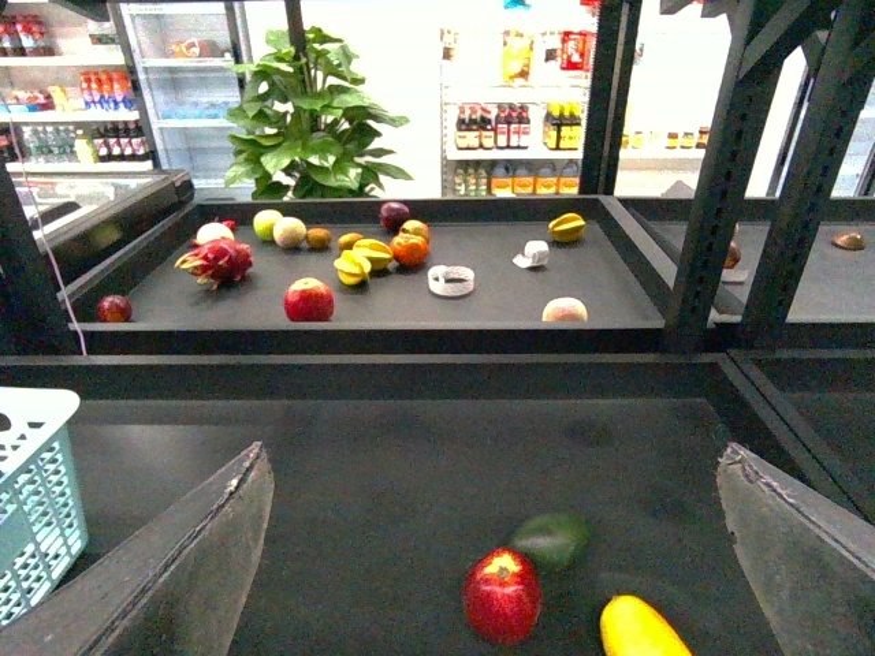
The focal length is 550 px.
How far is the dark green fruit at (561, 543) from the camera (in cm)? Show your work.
Real span ≈ 6.3 cm
Edge pixels: (531, 519), (579, 557)
Span in the image = sqrt((579 - 531)^2 + (557 - 519)^2) = 61 px
Depth = focal length * real span / span in the image = 550 * 6.3 / 61 = 56.8 cm
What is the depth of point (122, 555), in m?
0.069
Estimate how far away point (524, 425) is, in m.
0.803
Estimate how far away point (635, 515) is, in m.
0.657
